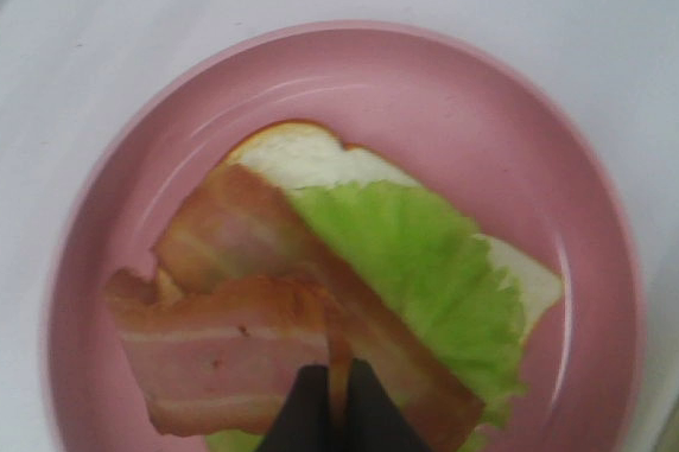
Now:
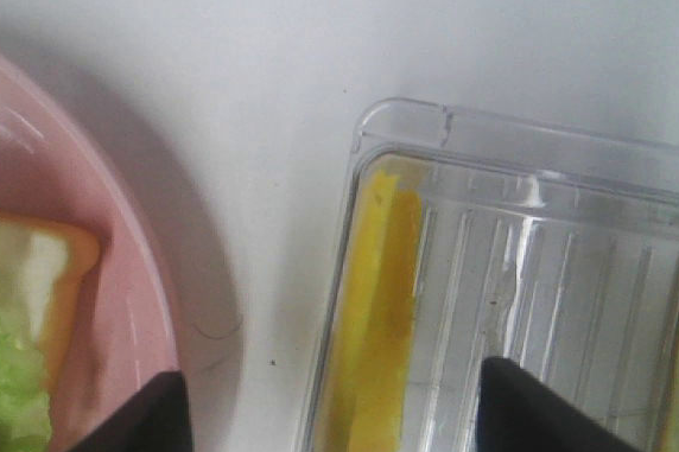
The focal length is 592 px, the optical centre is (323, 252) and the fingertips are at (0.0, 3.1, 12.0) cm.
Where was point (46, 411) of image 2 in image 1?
[511, 398]
